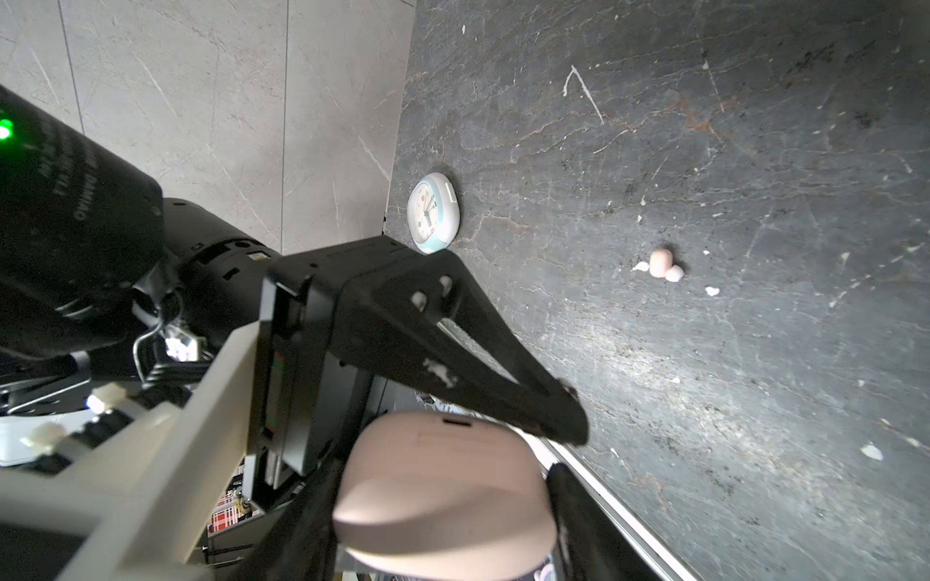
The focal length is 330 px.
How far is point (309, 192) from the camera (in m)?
0.640
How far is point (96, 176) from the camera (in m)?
0.102
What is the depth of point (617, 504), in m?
0.309
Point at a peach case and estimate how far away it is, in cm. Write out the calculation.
Pixel: (442, 483)
Edges: (341, 480), (552, 514)
Size in the image = sqrt((552 - 341)^2 + (514 - 480)^2) = 214 px
Real size ≈ 5.4 cm
Depth = focal length * real size / size in the image = 330 * 5.4 / 214 = 8.3 cm
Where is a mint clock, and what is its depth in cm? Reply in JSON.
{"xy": [432, 210], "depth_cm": 47.0}
